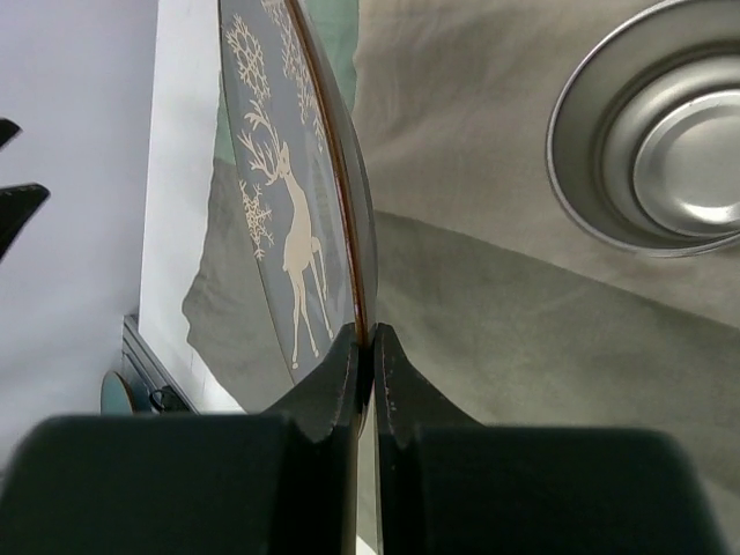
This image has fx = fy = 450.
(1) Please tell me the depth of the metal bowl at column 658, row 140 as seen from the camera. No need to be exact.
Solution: Around 0.19 m.
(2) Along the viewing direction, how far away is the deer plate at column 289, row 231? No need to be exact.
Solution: Approximately 0.21 m.
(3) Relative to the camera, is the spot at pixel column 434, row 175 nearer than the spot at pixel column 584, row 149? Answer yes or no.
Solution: no
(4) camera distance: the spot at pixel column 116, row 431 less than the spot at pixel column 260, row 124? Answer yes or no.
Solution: yes
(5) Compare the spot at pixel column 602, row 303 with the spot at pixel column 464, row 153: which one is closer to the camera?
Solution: I'd say the spot at pixel column 602, row 303.
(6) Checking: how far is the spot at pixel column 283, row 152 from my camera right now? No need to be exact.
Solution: Somewhere near 0.20 m.
